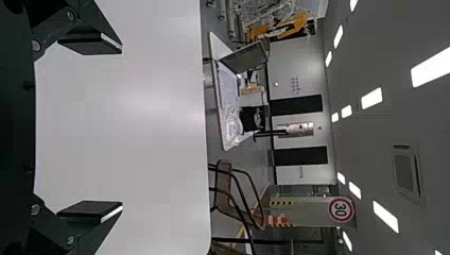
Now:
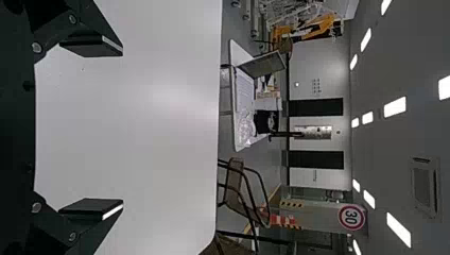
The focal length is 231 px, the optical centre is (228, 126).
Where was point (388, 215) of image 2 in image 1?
[375, 203]
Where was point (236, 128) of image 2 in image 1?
[222, 125]
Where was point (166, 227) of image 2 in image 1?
[152, 242]
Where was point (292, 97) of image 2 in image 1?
[272, 96]
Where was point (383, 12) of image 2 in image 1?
[353, 8]
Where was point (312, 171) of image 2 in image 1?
[298, 168]
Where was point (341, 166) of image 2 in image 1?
[325, 160]
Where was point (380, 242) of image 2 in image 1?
[369, 231]
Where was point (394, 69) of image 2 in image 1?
[367, 62]
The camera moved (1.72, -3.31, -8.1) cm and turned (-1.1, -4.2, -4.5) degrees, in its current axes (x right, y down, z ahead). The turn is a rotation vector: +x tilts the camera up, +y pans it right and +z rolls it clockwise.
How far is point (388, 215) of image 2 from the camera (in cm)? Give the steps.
Same point in image 1: (375, 203)
Lens distortion: small
Without the rotation = (375, 203) rotated by (1.1, 4.2, 4.5) degrees = (392, 214)
Disparity in x = 392 - 388 = 4 px, too small to triangulate
Depth by eye ≈ 499.3 cm
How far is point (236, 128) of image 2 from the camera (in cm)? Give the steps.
Same point in image 1: (222, 125)
Lens distortion: small
Without the rotation = (222, 125) rotated by (1.1, 4.2, 4.5) degrees = (239, 121)
Disparity in y = 121 - 128 = -7 px, too small to triangulate
Depth by eye ≈ 123.1 cm
